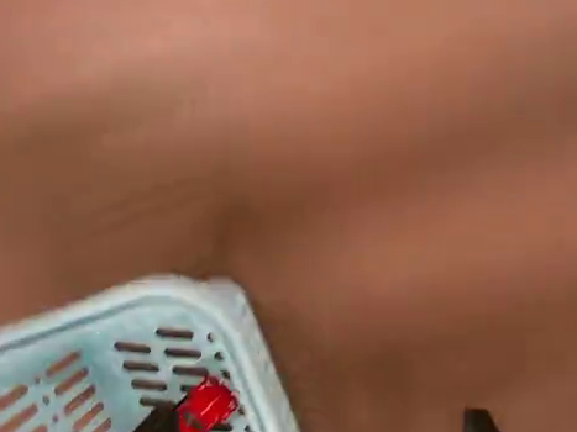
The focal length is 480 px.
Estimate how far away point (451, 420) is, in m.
0.508
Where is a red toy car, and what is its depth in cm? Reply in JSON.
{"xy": [209, 404], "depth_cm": 47.4}
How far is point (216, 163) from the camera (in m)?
0.462
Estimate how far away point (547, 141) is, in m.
0.468
